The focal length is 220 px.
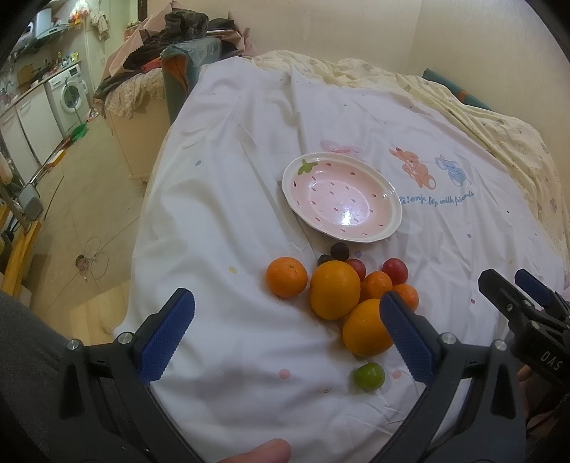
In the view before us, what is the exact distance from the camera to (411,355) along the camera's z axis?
6.8 centimetres

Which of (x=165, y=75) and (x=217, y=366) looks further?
(x=165, y=75)

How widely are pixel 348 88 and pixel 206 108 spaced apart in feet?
1.996

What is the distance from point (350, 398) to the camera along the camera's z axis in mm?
162

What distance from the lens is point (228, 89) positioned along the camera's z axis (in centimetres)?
49.2

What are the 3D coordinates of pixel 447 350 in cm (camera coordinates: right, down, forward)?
(5.6, 4.3, 5.2)

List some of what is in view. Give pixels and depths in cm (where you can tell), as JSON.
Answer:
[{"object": "washing machine", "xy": [71, 96]}, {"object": "green fruit", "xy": [369, 376], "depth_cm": 16.6}, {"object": "empty pink strawberry-pattern plate", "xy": [388, 187], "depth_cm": 35.7}]

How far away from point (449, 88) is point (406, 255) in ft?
4.725

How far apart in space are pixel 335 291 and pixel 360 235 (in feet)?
0.404

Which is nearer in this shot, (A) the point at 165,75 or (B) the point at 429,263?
(B) the point at 429,263

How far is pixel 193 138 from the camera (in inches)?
14.41

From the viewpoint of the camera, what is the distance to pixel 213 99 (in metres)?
0.424

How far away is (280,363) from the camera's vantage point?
0.575ft

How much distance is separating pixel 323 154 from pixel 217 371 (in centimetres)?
36.8

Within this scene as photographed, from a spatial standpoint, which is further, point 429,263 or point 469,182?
point 469,182

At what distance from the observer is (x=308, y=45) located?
1.179 meters

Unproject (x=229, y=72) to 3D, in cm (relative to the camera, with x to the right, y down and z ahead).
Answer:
(-16.6, -45.2, 50.3)

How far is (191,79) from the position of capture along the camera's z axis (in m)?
0.387
